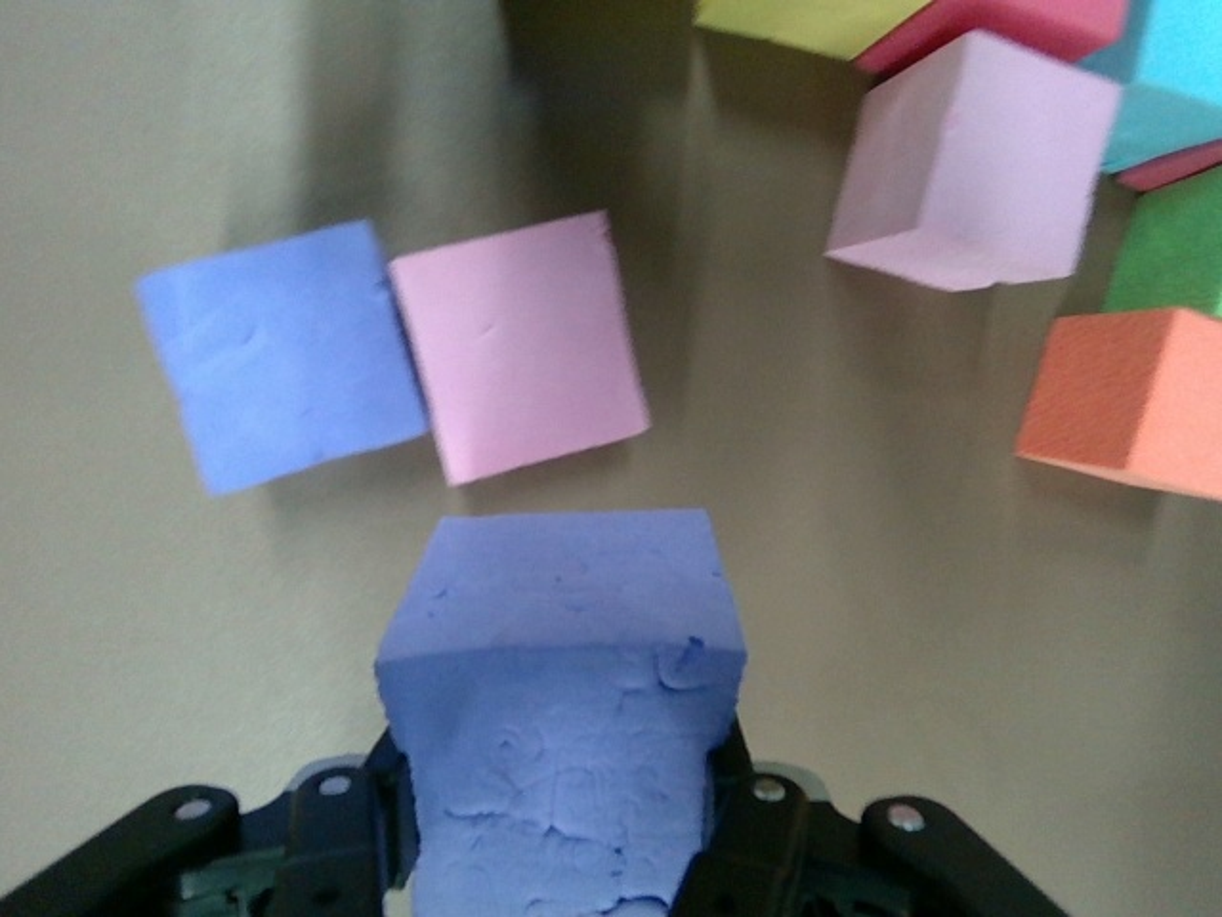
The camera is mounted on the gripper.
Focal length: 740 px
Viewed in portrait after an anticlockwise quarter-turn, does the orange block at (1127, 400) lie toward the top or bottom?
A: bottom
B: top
B: top
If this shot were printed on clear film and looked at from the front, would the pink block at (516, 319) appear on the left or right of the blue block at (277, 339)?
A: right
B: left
A: right
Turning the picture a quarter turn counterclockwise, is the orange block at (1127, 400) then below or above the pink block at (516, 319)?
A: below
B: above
B: above
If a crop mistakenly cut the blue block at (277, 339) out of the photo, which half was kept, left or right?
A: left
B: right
B: right
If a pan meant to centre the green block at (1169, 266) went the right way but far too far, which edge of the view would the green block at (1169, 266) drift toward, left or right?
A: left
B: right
A: left
